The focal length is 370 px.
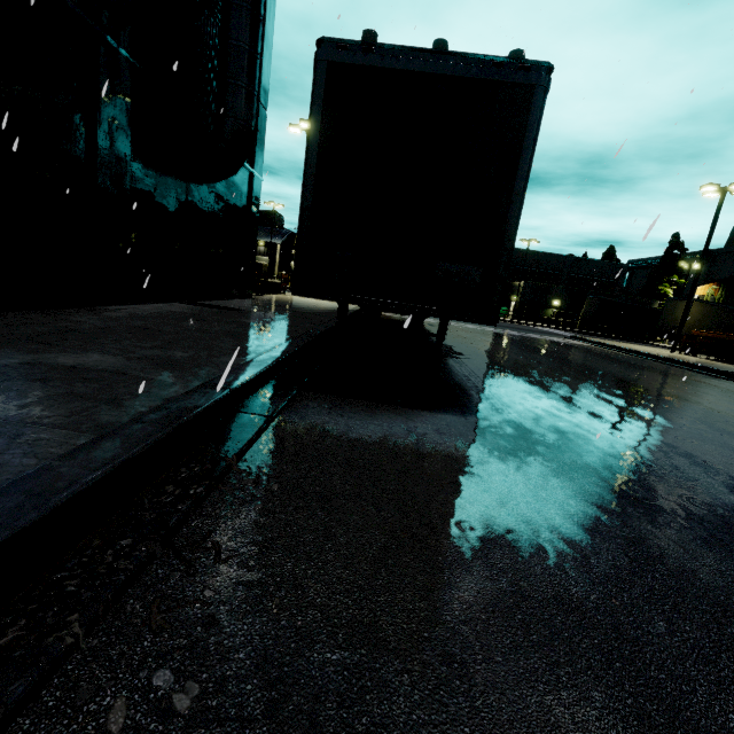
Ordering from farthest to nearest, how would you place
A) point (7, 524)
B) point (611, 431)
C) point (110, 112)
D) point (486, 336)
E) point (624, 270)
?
point (624, 270) > point (486, 336) > point (110, 112) > point (611, 431) > point (7, 524)

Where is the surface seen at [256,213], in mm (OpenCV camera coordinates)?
(-4582, -6339, 15195)

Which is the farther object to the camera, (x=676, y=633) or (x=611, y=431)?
(x=611, y=431)

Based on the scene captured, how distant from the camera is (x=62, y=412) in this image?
2.57m

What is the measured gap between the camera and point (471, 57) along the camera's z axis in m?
4.04

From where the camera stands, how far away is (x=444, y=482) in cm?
294

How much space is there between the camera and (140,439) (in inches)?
90.4

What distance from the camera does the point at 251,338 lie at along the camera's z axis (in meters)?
6.45

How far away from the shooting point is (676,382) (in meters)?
11.3

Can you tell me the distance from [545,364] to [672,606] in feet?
32.3

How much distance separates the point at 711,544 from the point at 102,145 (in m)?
10.3

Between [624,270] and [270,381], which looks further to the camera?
[624,270]

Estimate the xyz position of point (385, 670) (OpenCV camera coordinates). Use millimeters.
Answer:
(73, 1167, 1412)

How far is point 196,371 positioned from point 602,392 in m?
7.84

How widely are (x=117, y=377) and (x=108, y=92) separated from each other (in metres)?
6.90

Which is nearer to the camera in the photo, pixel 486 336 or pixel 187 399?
pixel 187 399

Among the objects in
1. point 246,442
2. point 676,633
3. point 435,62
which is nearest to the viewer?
point 676,633

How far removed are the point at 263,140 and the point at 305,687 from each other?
17.3 metres

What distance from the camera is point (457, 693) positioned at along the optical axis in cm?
137

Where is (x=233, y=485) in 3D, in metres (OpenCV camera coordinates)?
(-0.90, 0.80, 2.47)

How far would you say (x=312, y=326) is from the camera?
375 inches

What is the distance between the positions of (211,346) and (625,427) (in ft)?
20.2

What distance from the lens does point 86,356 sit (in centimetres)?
397
